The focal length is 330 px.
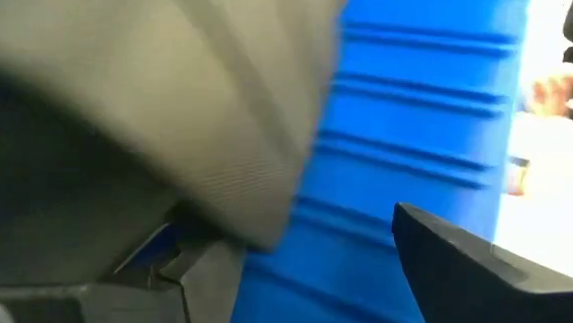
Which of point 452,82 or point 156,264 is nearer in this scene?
point 156,264

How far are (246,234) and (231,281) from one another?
16mm

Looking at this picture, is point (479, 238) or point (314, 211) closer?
point (479, 238)

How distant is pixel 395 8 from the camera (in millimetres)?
154

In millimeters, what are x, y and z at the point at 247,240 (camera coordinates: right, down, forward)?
(-12, 24, 101)

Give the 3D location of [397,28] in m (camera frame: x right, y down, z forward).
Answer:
(0.051, -0.061, 0.149)

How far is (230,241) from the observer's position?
0.084 meters

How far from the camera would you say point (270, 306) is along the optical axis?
11.2 centimetres

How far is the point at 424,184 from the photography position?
0.118 m

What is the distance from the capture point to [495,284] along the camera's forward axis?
0.060 metres

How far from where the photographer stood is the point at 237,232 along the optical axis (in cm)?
9.0

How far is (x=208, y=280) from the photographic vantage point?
0.069 metres

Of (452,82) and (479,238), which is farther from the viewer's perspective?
(452,82)

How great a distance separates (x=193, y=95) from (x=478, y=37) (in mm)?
127

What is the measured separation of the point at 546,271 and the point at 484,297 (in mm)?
12

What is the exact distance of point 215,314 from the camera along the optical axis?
0.244 ft

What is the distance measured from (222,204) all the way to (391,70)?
0.315 ft

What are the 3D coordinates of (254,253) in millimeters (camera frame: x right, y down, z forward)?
(-12, 33, 119)

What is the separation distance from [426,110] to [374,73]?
1.11 inches

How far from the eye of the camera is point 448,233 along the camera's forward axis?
0.260 feet

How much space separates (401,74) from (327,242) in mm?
78
